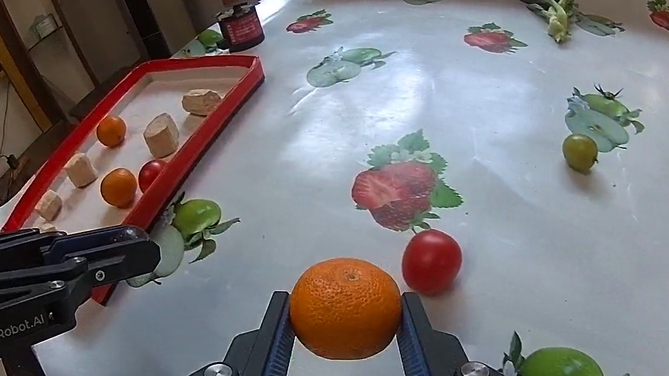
> Would a ruler show the orange as wider than 2 centimeters?
Yes
> Farther one, the green tomato @ (579, 151) or the loose red tomato @ (431, 261)?
green tomato
